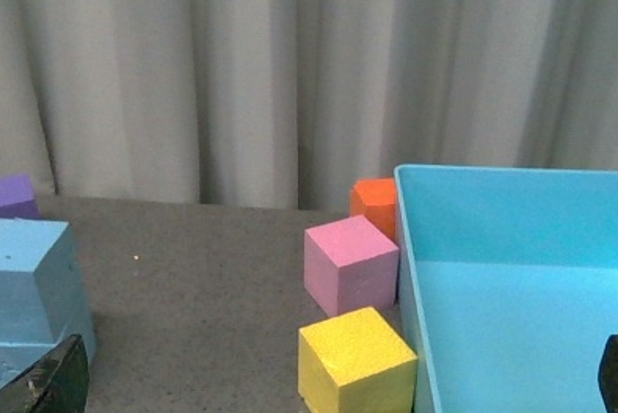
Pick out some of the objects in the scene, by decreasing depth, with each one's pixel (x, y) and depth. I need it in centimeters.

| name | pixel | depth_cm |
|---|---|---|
| orange block | [375, 200] | 58.7 |
| pink block | [350, 264] | 49.8 |

